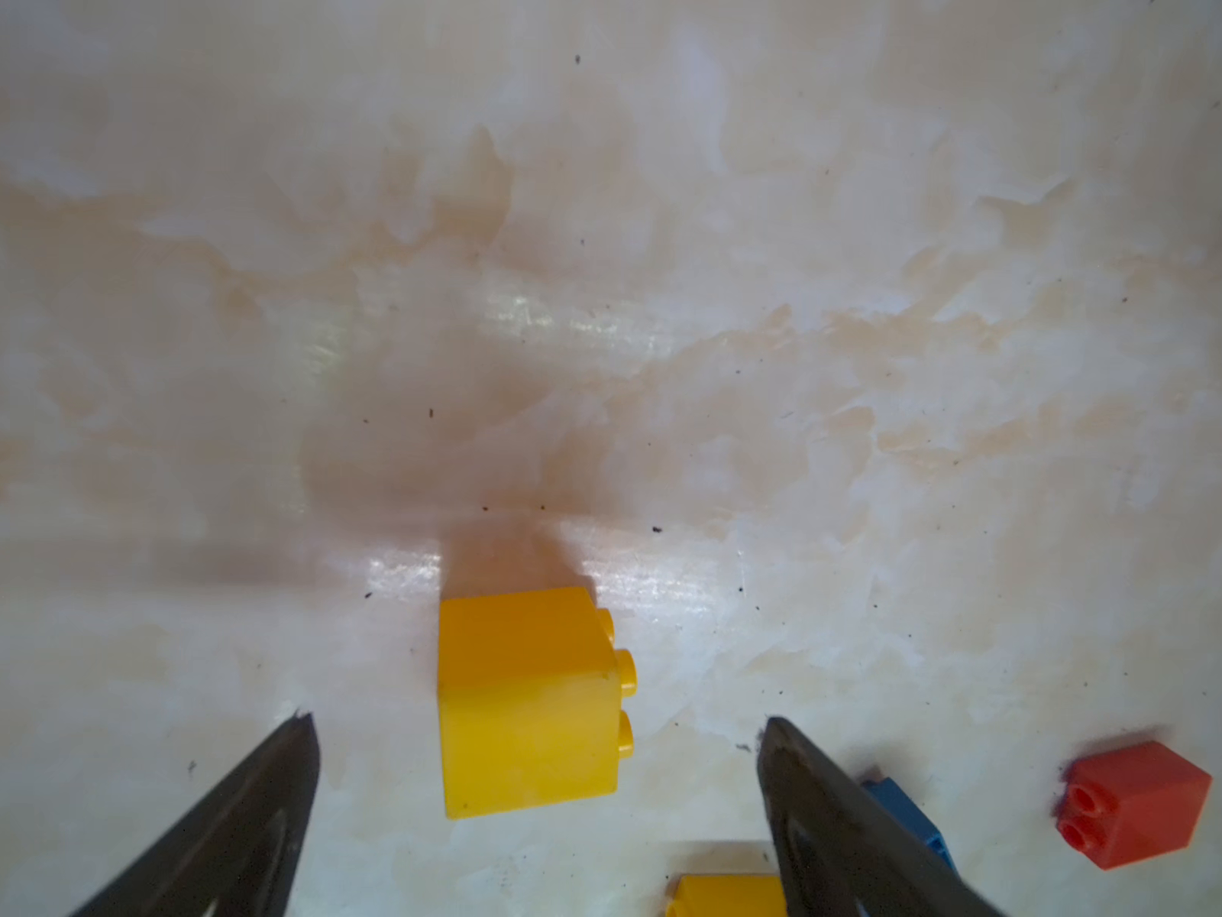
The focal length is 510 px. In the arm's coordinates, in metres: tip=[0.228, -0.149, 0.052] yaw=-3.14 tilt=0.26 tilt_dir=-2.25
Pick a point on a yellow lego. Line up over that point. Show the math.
Yellow lego: pixel (535, 679)
Going straight down, the gripper lands at: (523, 695)
Offset right in the image ≈ 0.003 m
Offset up in the image ≈ 0.003 m
Image right, in the arm's axes = (cos(yaw), sin(yaw)) = (cos(-3.14), sin(-3.14)) = (-1.000, -0.002)
Image up, in the arm's axes = (-sin(yaw), cos(yaw)) = (0.002, -1.000)
Move = offset right × image right + offset up × image up = 0.003 × (-1.000, -0.002) + 0.003 × (0.002, -1.000) = (-0.003, -0.003) m
Goal = tip + move = (0.228, -0.149) + (-0.003, -0.003) = (0.225, -0.152) m
Length of the move = √((-0.003)² + (-0.003)²) = 0.004 m
Lined up already (within 0.02 m)? 0.004 < 0.02, so yes
